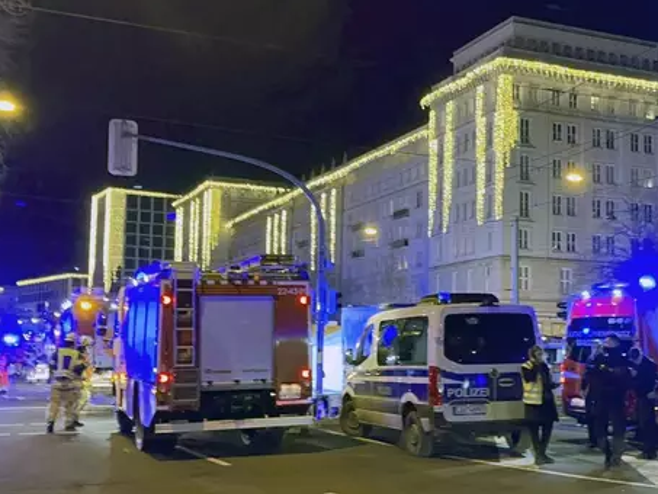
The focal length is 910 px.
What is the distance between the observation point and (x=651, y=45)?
70986mm

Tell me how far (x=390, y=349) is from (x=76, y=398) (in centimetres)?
686

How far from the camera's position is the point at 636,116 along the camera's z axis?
68400 millimetres

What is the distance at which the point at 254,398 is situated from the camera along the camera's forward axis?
14177 millimetres

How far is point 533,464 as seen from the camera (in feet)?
42.3

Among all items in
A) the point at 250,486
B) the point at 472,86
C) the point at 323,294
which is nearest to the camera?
the point at 250,486

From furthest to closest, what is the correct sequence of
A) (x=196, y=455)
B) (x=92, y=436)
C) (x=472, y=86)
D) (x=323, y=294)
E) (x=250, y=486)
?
(x=472, y=86)
(x=323, y=294)
(x=92, y=436)
(x=196, y=455)
(x=250, y=486)

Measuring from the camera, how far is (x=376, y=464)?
42.3 feet

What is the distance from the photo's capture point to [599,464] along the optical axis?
12952 mm

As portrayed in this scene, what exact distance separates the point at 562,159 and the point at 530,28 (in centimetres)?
972

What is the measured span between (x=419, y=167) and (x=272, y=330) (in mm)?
58417

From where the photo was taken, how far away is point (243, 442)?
15541 millimetres

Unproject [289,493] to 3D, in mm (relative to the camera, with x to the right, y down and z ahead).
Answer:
(-453, 2847, 10498)

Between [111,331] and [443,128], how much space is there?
52246mm

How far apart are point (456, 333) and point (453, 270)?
180 ft

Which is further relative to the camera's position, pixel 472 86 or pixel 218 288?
pixel 472 86

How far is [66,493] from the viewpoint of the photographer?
1054 centimetres

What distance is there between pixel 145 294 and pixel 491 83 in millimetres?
52504

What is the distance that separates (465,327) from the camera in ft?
43.9

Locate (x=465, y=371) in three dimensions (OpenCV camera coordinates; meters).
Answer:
(1.98, 1.80, 13.20)

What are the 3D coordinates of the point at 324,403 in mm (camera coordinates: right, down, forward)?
(-80, 2878, 16741)

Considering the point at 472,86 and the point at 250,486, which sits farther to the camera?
the point at 472,86
